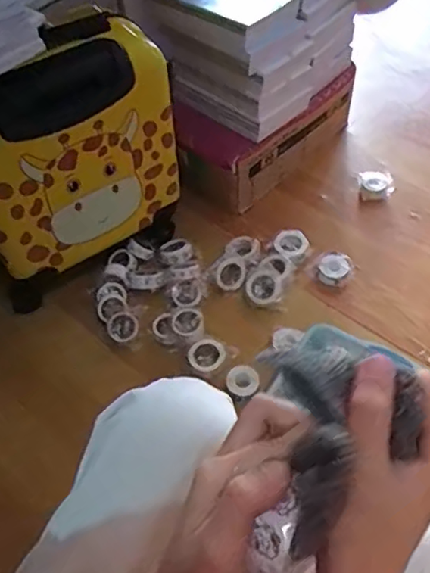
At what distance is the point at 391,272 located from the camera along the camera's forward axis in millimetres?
1049

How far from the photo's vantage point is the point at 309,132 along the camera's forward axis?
119.8cm

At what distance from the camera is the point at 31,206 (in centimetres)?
85.0

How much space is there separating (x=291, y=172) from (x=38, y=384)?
68.2 centimetres

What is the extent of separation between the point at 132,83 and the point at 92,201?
210 mm

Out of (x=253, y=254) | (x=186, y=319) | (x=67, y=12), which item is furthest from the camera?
(x=253, y=254)

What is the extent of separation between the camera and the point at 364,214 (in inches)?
45.16

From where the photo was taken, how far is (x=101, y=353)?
104.1 centimetres

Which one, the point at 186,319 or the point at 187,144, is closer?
the point at 186,319

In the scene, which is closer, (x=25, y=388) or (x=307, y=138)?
(x=25, y=388)

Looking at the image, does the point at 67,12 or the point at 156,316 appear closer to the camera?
the point at 67,12

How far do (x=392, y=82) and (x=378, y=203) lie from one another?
495 mm

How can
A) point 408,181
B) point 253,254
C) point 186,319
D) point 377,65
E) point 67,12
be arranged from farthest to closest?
1. point 377,65
2. point 408,181
3. point 253,254
4. point 186,319
5. point 67,12

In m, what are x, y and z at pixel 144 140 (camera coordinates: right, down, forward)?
(-0.116, -0.241, 0.905)

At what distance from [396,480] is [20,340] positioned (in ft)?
2.928

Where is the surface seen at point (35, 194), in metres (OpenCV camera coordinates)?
(-0.273, -0.141, 0.838)

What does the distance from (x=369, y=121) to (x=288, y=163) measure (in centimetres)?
33.2

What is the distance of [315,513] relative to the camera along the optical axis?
26.5 cm

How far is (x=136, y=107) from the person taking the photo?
33.21 inches

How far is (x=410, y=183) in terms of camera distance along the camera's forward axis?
1.195 m

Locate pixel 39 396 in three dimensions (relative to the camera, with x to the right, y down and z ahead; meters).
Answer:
(-0.322, 0.200, 1.033)

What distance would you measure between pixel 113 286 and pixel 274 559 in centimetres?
78.7

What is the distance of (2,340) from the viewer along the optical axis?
40.84 inches
